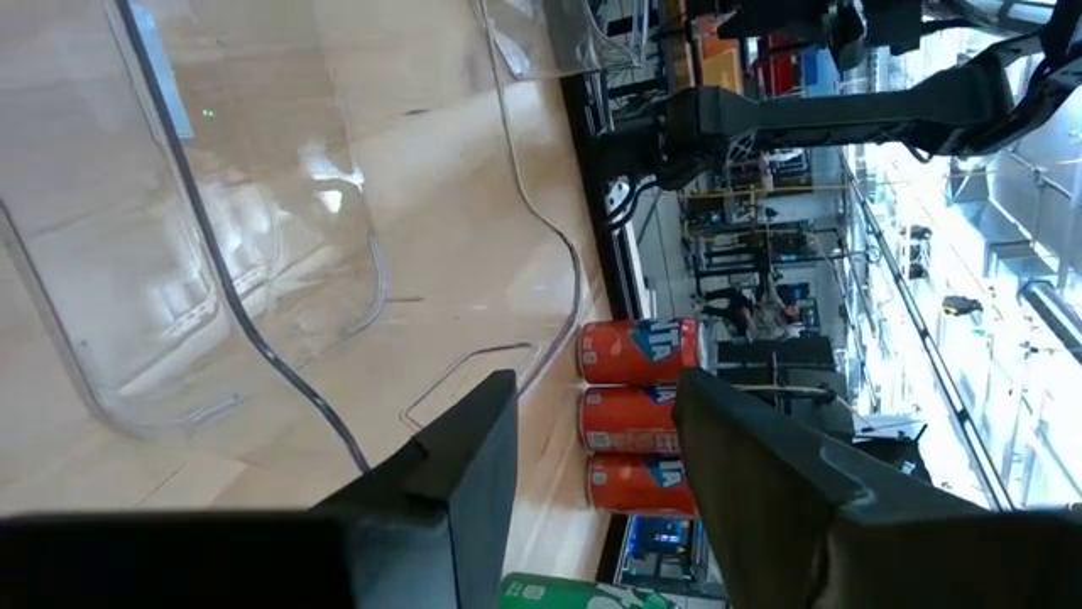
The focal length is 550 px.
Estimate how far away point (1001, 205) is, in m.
3.907
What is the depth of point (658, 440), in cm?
51.7
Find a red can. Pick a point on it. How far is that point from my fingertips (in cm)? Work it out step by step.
Where the fingertips would meet: at (586, 399), depth ≈ 10.9 cm
Red can: at (626, 413), depth ≈ 52.7 cm
Ahead = object depth − fingertip depth = 52.7 − 10.9 = 41.8 cm
Right of the fingertips ≈ 7.9 cm
Down from the fingertips ≈ 8.5 cm
Distance = √(ahead² + right² + down²) = √(41.8² + 7.9² + 8.5²) = 43.4 cm
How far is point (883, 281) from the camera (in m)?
4.127
